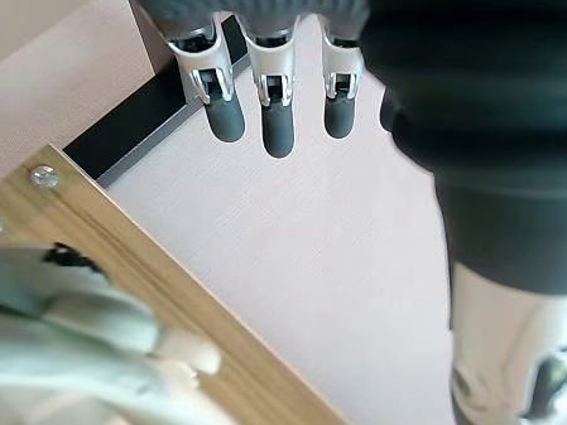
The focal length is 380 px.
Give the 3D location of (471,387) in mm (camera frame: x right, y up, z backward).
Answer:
(35, -32, -69)

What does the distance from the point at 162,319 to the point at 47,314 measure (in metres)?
0.100

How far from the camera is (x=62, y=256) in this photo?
0.245 ft

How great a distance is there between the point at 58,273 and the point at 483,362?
7.7 centimetres

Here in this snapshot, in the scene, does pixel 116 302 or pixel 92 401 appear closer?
pixel 116 302

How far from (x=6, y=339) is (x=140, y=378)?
2.3cm

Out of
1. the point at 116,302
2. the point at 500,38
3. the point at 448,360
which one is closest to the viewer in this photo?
the point at 500,38

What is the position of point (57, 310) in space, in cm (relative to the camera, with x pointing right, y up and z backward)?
(-3.8, -1.7, -6.7)

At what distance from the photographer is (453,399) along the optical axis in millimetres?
76

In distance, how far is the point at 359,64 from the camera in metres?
0.121

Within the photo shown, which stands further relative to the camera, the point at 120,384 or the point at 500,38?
the point at 120,384

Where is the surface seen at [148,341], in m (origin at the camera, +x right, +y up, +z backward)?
(-0.024, -0.023, -0.071)

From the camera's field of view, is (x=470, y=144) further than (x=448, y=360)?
No

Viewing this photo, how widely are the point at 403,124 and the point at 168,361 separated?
64mm

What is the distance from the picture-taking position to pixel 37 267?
70 millimetres

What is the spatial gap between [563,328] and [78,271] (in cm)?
8.3

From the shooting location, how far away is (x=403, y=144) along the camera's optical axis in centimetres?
5.9

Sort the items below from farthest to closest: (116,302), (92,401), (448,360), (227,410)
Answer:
1. (448,360)
2. (227,410)
3. (92,401)
4. (116,302)

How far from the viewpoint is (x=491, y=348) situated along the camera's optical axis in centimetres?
6.3

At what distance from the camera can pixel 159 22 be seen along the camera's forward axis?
3.35 inches

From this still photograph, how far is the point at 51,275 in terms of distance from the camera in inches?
2.77

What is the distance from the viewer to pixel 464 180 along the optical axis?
0.171 feet

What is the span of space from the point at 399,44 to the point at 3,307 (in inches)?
2.94
